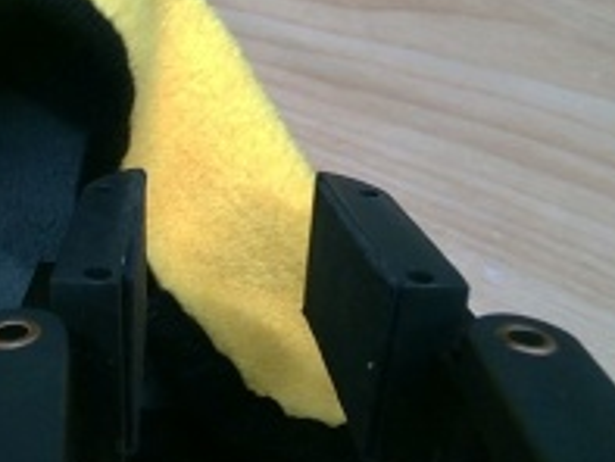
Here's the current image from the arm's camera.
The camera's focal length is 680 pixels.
Please estimate how far the spot at 348,413 lies from the cloth seen at 216,207. A rough figure will do.
Answer: 4 cm
Find the distance between the spot at 76,229 and the camera. A rough figure will do.
Answer: 8 cm
depth of the cloth seen at 216,207
A rough figure will do.
Answer: 11 cm
